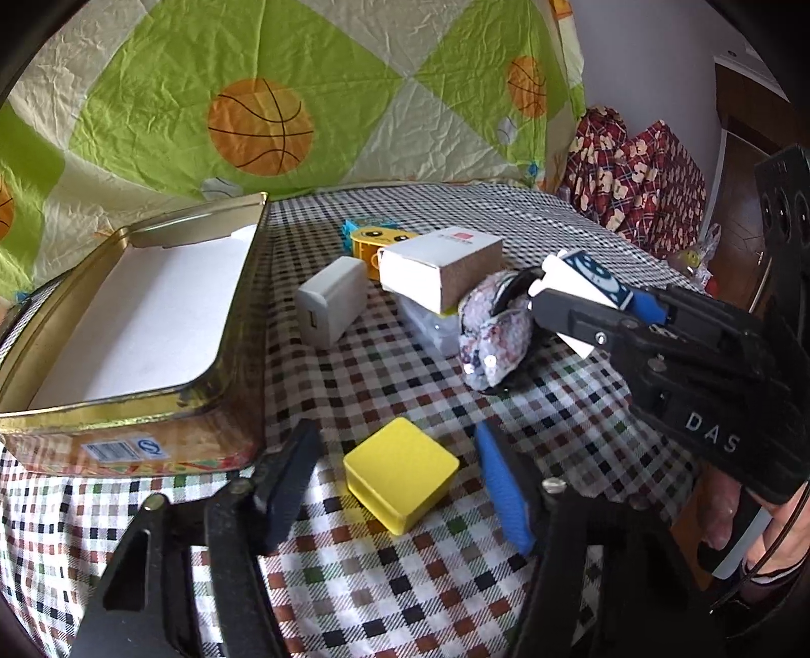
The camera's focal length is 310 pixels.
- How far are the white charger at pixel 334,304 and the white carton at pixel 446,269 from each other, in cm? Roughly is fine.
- 6 cm
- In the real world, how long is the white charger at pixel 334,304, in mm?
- 56 mm
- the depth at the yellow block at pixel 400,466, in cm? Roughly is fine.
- 9 cm
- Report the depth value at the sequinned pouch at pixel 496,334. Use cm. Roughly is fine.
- 13 cm
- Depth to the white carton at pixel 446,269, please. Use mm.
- 147 mm
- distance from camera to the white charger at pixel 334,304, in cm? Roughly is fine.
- 16 cm
